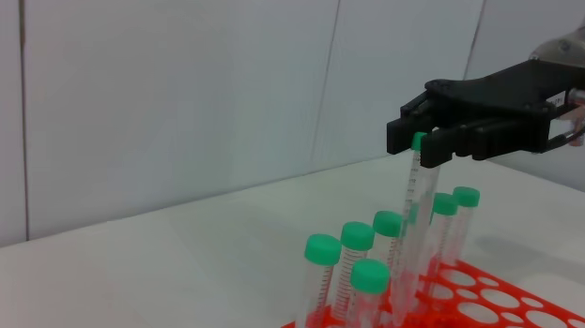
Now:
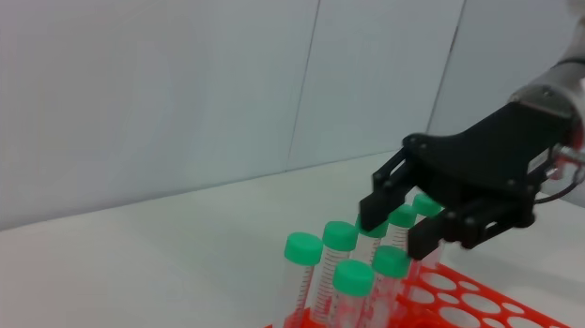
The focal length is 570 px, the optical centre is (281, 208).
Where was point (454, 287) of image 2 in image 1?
[473, 282]
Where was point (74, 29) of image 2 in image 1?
[102, 44]
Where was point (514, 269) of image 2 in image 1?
[536, 264]
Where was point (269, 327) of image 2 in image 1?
[292, 324]
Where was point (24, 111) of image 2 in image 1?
[58, 123]
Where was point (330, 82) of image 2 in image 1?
[350, 83]
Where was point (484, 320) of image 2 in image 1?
[502, 314]
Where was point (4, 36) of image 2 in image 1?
[37, 53]
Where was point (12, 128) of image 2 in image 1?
[47, 140]
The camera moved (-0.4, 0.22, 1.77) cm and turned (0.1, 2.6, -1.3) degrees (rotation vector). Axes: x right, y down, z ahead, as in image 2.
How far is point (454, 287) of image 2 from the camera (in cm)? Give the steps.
In image 1: (473, 282)
Lens distortion: small
With the camera's turn undone = (473, 282) rotated by (-0.1, -2.6, 1.3) degrees = (443, 286)
Shift in x = 443 − 454 = -11 px
Pixels from centre = 443 − 281 = 162 px
Depth = (focal length × move right − pixels from centre × move ahead) / shift = (570 × (-0.4) − 162 × 1.77) / (-11) = (-228 − 286.74) / (-11) = -514.74 / (-11) = 46.8 cm
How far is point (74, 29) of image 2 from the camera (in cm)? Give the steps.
In image 1: (102, 44)
Lens distortion: small
With the camera's turn undone = (102, 44) rotated by (-0.1, -2.6, 1.3) degrees = (77, 38)
Shift in y = 38 − 29 = 9 px, too small to triangulate
Depth ≈ 48.5 cm
